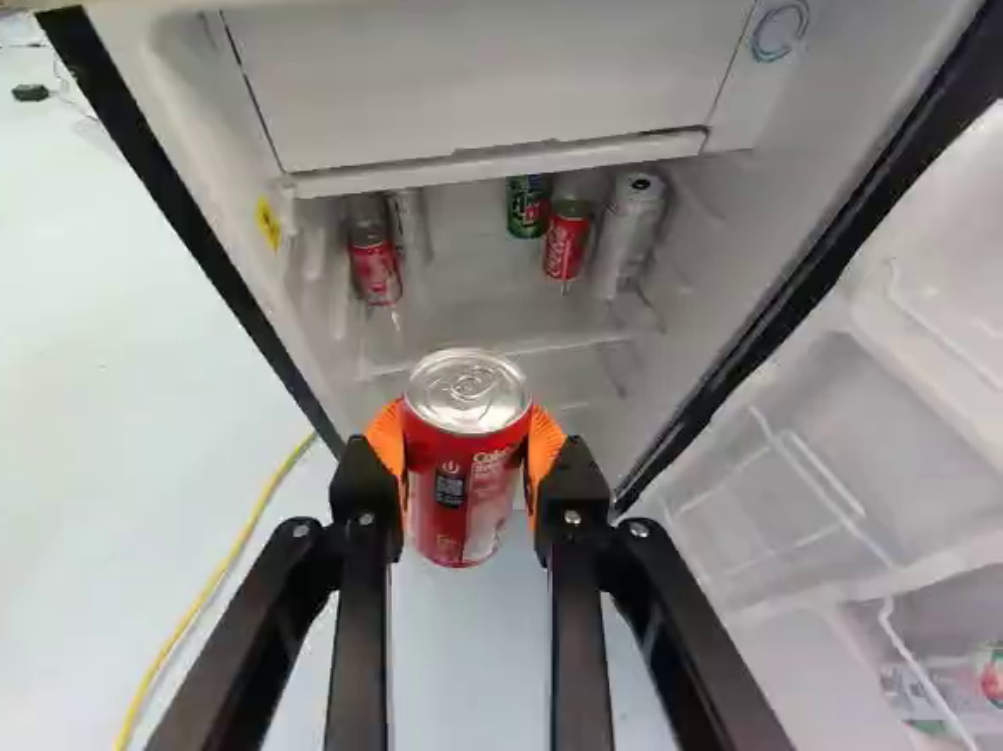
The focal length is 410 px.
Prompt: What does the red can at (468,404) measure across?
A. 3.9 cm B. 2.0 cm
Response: A.

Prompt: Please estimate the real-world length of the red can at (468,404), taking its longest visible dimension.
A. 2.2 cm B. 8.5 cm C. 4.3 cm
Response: B.

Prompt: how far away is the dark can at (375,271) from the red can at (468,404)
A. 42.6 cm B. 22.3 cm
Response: A.

